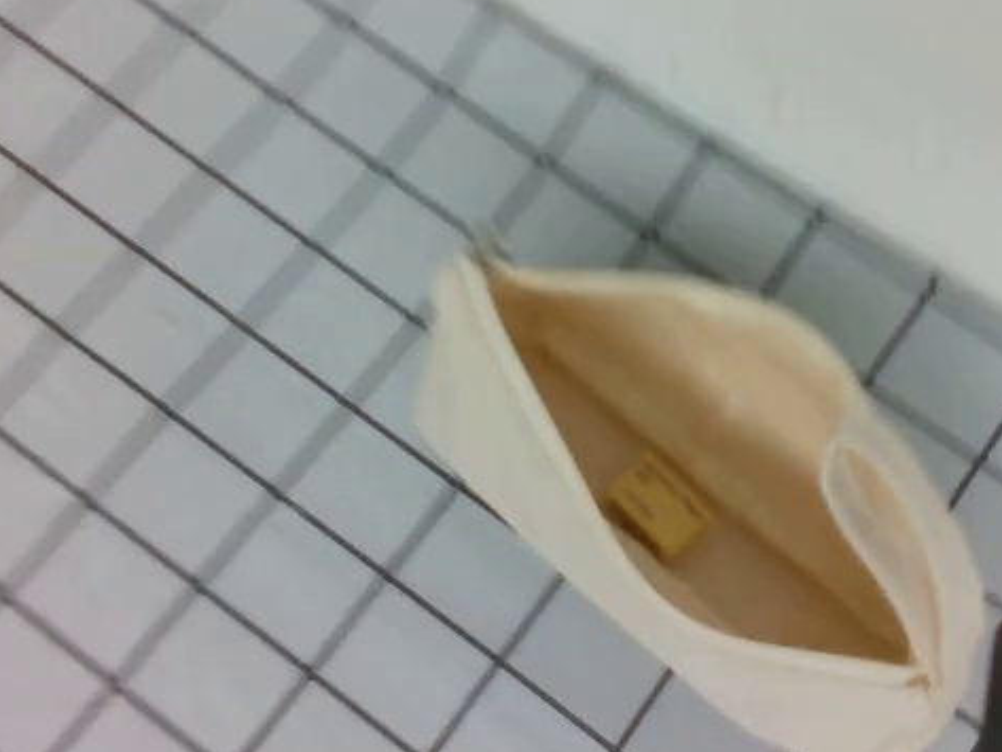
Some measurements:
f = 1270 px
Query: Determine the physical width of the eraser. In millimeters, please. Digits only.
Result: 24
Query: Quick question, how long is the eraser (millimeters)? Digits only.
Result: 35
